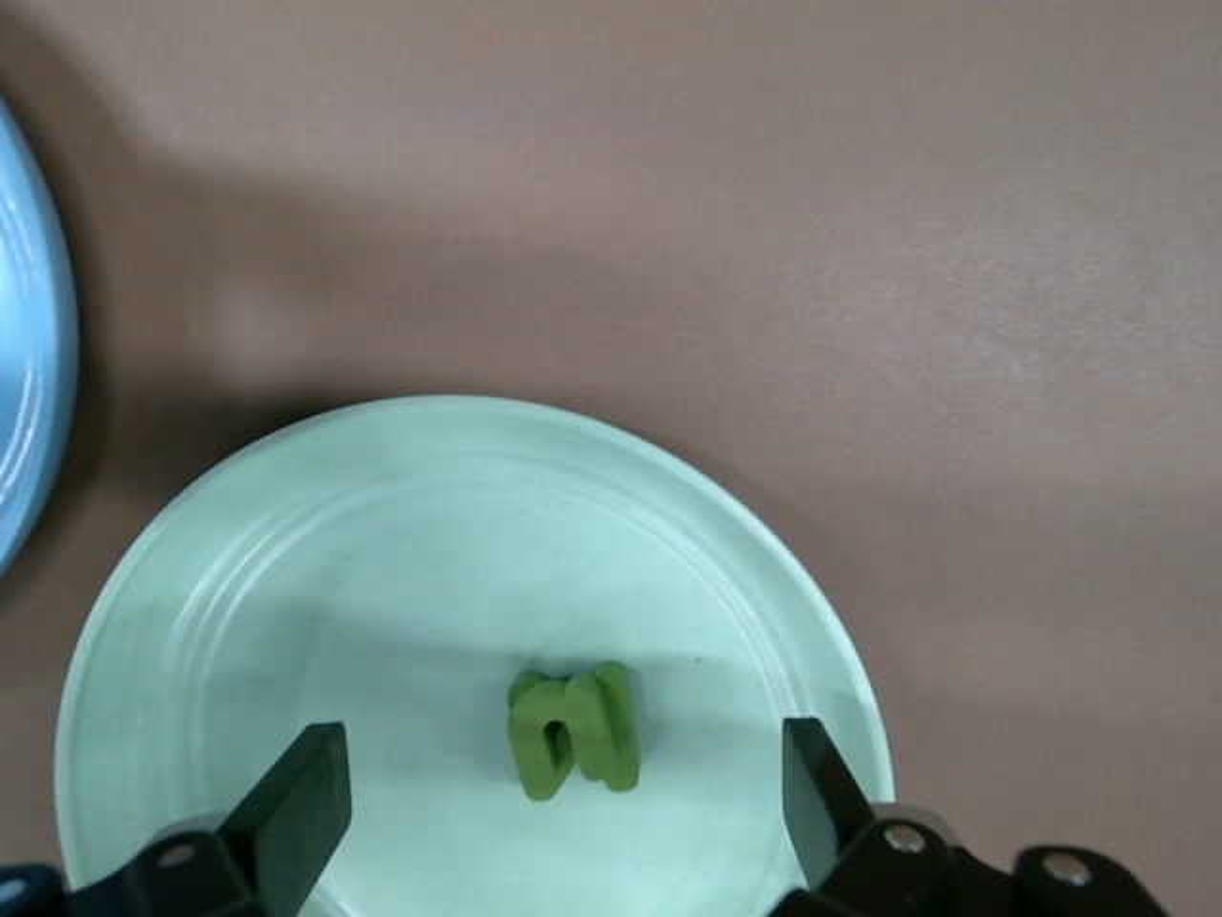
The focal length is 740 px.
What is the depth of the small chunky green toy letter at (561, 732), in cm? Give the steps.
Real span ≈ 2.9 cm
Edge pixels: (511, 739), (632, 724)
Span in pixels = sqrt((632 - 511)^2 + (739 - 724)^2) = 122 px
Depth = focal length * real span / span in pixels = 740 * 2.9 / 122 = 17.6 cm
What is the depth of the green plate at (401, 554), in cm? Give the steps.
Real span ≈ 18.0 cm
Edge pixels: (75, 657), (858, 657)
Span in pixels = 858 - 75 = 783 px
Depth = focal length * real span / span in pixels = 740 * 18.0 / 783 = 17.0 cm
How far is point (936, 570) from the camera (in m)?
0.19
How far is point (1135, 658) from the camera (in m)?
0.18
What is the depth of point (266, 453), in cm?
16.5
